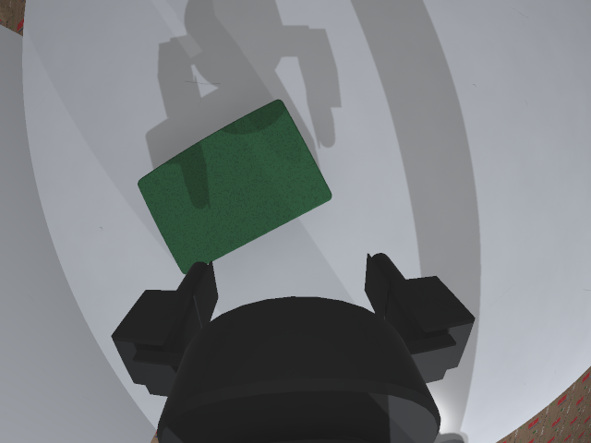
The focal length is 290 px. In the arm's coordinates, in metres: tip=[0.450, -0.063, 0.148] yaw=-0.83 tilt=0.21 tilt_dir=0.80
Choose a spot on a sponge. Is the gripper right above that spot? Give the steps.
Sponge: pixel (234, 186)
Spot straight below the gripper: (290, 249)
Gap right in the picture ≈ -0.033 m
Gap up in the picture ≈ 0.048 m
Picture right, in the arm's axes = (cos(yaw), sin(yaw)) = (cos(-0.83), sin(-0.83)) = (0.675, -0.738)
Picture up, in the arm's axes = (-sin(yaw), cos(yaw)) = (0.738, 0.675)
Move = gap right × picture right + gap up × picture up = -0.033 × (0.675, -0.738) + 0.048 × (0.738, 0.675) = (0.013, 0.057) m
New position = tip + move = (0.450, -0.063) + (0.013, 0.057) = (0.463, -0.006) m
Length of the move = √(0.013² + 0.057²) = 0.058 m
Lined up (within 0.02 m)? 0.058 ≥ 0.02, so no
